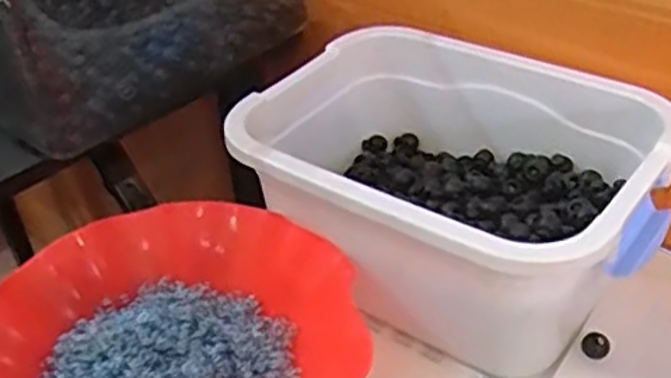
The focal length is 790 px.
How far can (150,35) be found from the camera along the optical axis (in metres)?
0.571

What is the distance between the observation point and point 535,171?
0.534 metres

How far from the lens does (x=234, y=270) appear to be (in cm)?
53.2

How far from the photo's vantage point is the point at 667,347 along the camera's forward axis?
0.473m

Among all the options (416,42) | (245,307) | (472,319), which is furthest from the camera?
(416,42)

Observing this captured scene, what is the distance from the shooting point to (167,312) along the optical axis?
0.495 meters

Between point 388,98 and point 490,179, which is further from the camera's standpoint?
point 388,98

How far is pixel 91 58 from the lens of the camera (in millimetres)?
560

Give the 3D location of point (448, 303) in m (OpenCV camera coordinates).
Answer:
(0.067, 0.068, 0.471)

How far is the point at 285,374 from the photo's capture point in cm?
47.3

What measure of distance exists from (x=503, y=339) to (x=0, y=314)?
0.996 feet

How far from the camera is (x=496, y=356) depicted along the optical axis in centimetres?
47.2

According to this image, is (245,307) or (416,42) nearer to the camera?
(245,307)

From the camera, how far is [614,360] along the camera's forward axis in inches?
18.43

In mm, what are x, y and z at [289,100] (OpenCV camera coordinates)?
(-32, -62, 546)

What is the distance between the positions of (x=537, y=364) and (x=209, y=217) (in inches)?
9.14

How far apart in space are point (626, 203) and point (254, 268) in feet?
0.773

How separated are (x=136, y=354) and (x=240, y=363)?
6.2 centimetres

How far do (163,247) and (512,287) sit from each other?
0.250 metres

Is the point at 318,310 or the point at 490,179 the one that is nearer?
the point at 318,310

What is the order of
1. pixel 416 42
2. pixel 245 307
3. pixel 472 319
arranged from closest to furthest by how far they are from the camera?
pixel 472 319 → pixel 245 307 → pixel 416 42

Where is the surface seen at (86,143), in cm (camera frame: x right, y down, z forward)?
(-16.7, -3.0, 52.3)

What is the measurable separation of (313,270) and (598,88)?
0.217 meters
